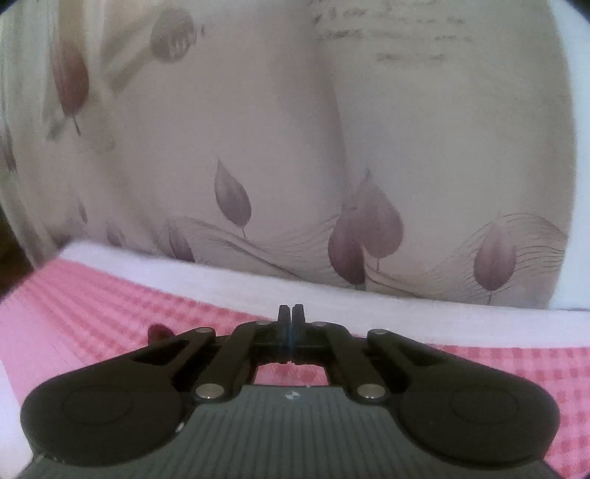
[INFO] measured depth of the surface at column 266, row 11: 20.3 cm
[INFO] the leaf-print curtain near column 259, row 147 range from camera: 30.0 cm
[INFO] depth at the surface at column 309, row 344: 8.9 cm
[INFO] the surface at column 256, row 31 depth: 21.9 cm
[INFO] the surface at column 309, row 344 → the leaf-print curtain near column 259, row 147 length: 25.8 cm
